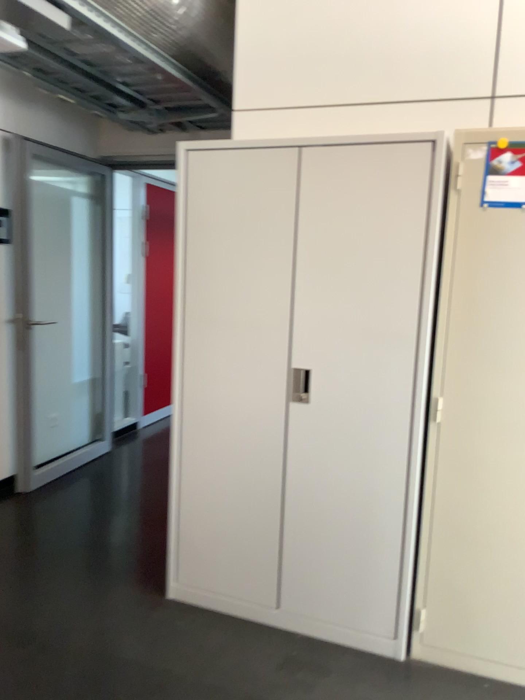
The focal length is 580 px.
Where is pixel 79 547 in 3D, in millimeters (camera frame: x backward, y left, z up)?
(-2881, 915, -987)

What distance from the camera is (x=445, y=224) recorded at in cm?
196

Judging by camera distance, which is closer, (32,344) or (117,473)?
(32,344)

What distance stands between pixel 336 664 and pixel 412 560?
0.47 metres

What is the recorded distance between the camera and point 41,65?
8.96ft

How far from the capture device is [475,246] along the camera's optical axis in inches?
76.1

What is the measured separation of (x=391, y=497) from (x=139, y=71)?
220 centimetres

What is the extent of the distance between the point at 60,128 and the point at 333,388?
9.10ft

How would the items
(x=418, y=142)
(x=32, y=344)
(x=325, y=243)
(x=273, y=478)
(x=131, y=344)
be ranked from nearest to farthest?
(x=418, y=142) < (x=325, y=243) < (x=273, y=478) < (x=32, y=344) < (x=131, y=344)

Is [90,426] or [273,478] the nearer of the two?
[273,478]

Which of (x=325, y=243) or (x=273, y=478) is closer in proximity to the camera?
(x=325, y=243)

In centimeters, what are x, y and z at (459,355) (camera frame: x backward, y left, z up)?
(-199, -67, -3)

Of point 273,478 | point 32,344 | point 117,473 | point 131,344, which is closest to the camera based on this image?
point 273,478

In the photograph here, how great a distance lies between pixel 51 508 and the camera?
332 centimetres

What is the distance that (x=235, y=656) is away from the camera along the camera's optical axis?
213 cm

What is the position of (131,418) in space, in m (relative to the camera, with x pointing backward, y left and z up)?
(-4.98, 1.13, -0.60)

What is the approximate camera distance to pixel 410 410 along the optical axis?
80.4 inches

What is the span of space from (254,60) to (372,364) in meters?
1.52

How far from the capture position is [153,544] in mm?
2930

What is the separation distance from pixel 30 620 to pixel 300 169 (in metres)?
2.02

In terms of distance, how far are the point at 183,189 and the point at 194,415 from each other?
90 centimetres

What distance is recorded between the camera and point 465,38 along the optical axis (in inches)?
91.7

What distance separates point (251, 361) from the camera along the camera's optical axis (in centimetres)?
224
